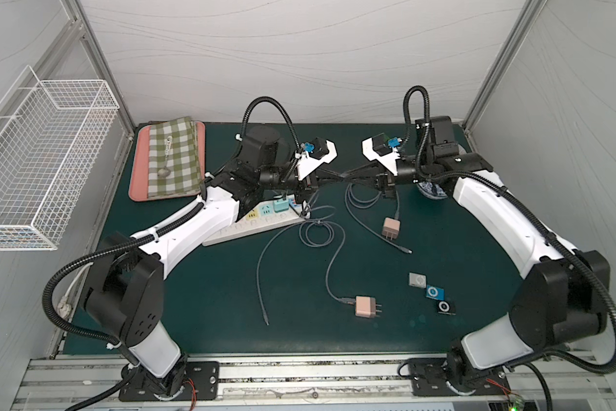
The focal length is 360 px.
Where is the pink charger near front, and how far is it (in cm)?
(366, 306), 82.8 cm
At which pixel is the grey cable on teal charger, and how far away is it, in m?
(259, 296), 0.874 m
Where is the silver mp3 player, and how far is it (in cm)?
(415, 279), 89.0 cm
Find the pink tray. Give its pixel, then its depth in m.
(138, 188), 1.055 m
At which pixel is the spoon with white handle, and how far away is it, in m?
(165, 173), 1.091 m
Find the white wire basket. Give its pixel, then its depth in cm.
(20, 181), 69.3 cm
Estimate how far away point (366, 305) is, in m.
0.827
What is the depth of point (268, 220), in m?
0.973
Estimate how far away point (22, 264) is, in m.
0.745
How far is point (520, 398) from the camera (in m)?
0.727
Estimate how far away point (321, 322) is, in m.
0.836
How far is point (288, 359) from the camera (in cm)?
78.5
